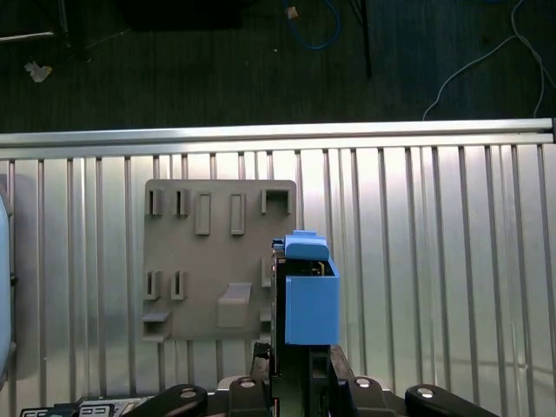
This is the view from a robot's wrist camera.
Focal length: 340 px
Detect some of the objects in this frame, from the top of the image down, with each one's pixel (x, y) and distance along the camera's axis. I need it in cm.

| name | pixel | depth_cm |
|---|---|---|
| crumpled white paper | [37, 73] | 128.0 |
| gray plastic fixture board | [208, 251] | 46.3 |

